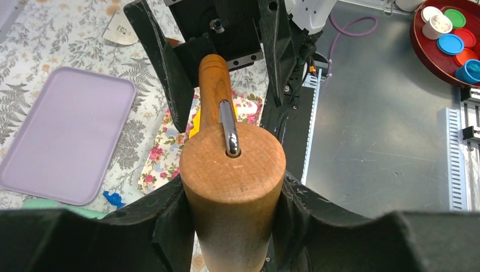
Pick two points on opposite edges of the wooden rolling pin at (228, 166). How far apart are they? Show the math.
Physical size ≈ 3.8 cm
Edges: (181, 156), (283, 178)
Size in pixels = √((283 - 181)² + (178 - 156)²) = 104 px
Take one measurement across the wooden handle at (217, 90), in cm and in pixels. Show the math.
Physical size ≈ 2.5 cm
Edges: (200, 91), (230, 90)
Size in pixels = √((230 - 200)² + (91 - 90)²) = 30 px
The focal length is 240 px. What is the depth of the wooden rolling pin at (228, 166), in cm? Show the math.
Distance = focal length × physical size / size in pixels = 240 × 3.8 / 104 = 8.8 cm
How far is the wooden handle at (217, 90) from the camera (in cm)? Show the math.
Distance = focal length × physical size / size in pixels = 240 × 2.5 / 30 = 20.0 cm
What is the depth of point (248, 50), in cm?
26.0
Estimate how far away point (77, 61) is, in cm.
61.9
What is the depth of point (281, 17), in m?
0.21
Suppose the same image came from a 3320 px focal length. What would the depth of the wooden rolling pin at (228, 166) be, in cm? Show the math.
Distance = focal length × physical size / size in pixels = 3320 × 3.8 / 104 = 121.3 cm
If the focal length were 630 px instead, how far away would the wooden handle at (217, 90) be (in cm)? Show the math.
Distance = focal length × physical size / size in pixels = 630 × 2.5 / 30 = 52.5 cm
